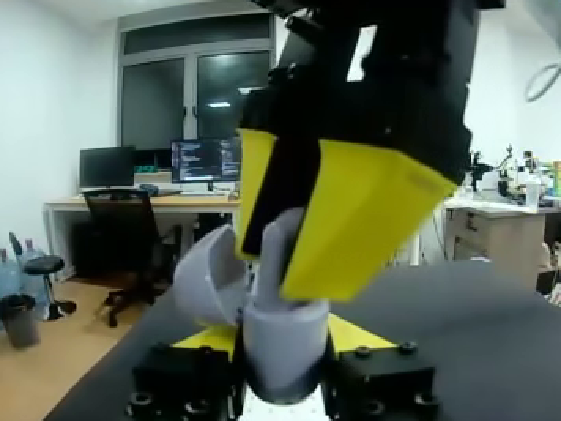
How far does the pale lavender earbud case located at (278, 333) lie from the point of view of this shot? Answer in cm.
Looks like 7.9 cm.
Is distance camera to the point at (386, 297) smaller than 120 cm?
Yep
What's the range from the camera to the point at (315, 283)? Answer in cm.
Estimated at 6.9 cm.
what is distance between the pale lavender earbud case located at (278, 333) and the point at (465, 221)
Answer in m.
The distance is about 1.782 m.
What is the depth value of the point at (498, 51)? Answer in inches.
Looks like 89.2 in.
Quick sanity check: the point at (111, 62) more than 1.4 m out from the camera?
Yep
